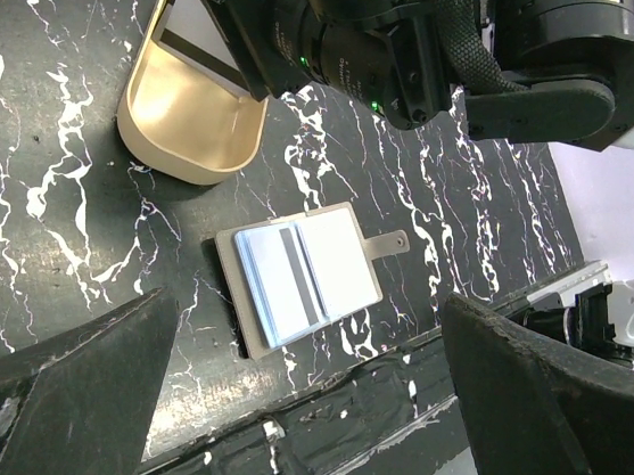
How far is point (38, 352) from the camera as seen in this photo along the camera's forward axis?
0.291 feet

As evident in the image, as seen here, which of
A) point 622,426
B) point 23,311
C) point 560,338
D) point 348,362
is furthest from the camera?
point 560,338

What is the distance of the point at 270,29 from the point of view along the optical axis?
25.0cm

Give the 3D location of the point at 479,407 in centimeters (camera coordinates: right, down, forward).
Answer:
(4.2, 4.4, 11.4)

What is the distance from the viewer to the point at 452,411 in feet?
1.538

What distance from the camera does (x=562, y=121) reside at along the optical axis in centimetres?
17.5

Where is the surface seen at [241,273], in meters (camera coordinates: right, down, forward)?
(-0.059, 0.029, 0.349)

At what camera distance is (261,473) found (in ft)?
1.112

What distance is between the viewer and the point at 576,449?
7.2 centimetres

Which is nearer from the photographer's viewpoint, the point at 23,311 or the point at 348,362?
the point at 23,311

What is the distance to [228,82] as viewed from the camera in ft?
1.223

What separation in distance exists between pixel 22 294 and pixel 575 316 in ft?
1.796

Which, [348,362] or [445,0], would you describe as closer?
[445,0]

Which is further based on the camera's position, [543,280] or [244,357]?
[543,280]

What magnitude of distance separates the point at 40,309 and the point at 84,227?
60 millimetres

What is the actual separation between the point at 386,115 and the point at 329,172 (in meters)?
0.237

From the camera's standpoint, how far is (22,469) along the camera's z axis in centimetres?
7.0

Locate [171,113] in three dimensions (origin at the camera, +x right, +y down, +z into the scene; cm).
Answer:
(-11.6, -9.9, 35.4)

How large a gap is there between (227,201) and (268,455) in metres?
0.206

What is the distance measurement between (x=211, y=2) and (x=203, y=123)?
13.4 cm

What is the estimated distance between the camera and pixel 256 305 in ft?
1.133

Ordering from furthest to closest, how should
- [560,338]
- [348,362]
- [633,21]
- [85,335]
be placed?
[560,338]
[348,362]
[633,21]
[85,335]

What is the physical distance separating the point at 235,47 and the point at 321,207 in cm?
18.5
